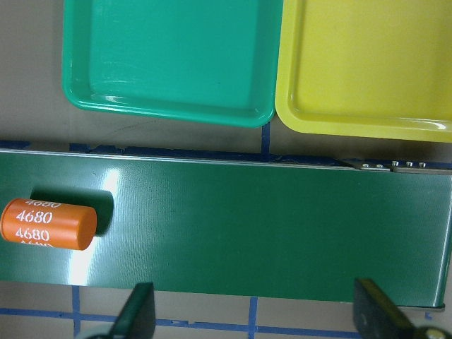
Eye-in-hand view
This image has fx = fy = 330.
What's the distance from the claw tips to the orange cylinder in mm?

about 266 millimeters

